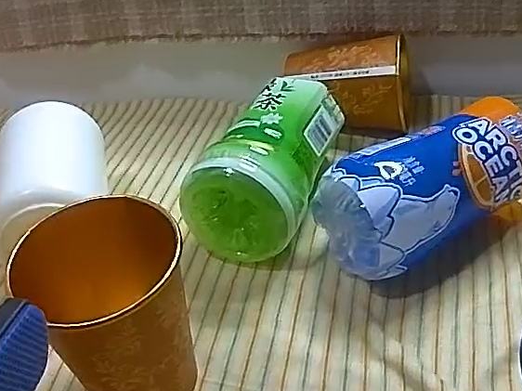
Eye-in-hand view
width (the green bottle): 6.0 centimetres
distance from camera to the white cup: 30.9 centimetres
